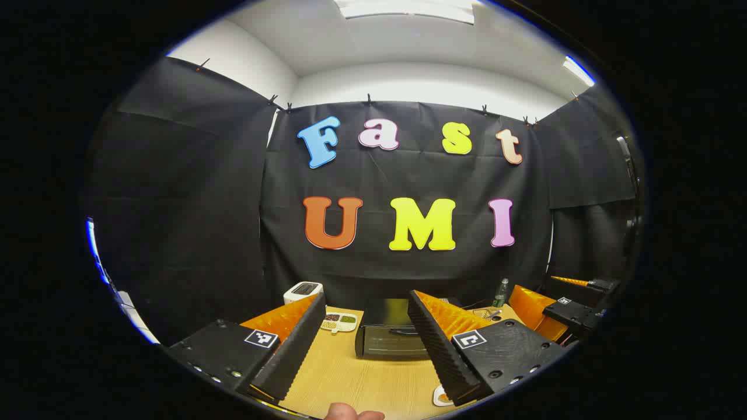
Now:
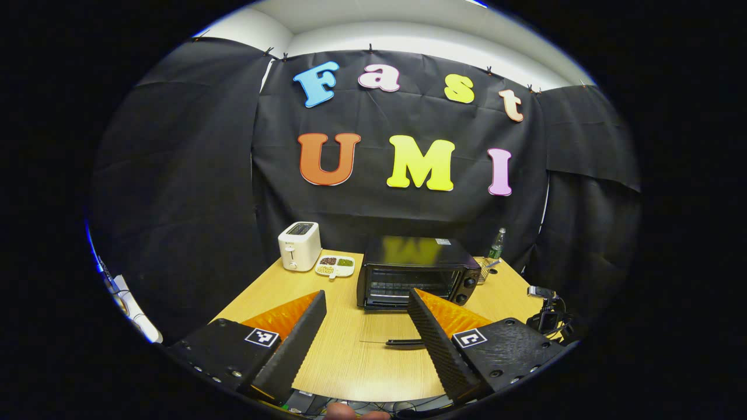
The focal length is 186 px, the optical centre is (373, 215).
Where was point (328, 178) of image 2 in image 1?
[333, 242]
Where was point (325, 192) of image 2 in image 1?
[330, 255]
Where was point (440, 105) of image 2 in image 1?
[438, 161]
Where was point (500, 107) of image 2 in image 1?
[498, 151]
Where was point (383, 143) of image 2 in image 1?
[384, 207]
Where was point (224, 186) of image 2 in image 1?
[232, 242]
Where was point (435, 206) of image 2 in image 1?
[437, 265]
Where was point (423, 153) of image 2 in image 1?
[424, 214]
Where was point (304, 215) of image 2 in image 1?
[309, 276]
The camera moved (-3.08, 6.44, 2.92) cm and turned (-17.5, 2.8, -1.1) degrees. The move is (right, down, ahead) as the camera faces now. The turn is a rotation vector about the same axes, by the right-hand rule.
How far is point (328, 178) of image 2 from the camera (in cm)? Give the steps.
Same point in image 1: (333, 242)
Lens distortion: small
With the camera's turn undone = (333, 242) rotated by (17.5, -2.8, 1.1) degrees = (323, 184)
Parallax in y = 184 - 178 = 6 px, too small to triangulate
Estimated depth ~ 84.8 cm
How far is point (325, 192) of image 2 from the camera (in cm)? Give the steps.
Same point in image 1: (330, 255)
Lens distortion: small
With the camera's turn undone = (330, 255) rotated by (17.5, -2.8, 1.1) degrees = (321, 197)
Parallax in y = 197 - 192 = 5 px, too small to triangulate
Estimated depth ~ 85.7 cm
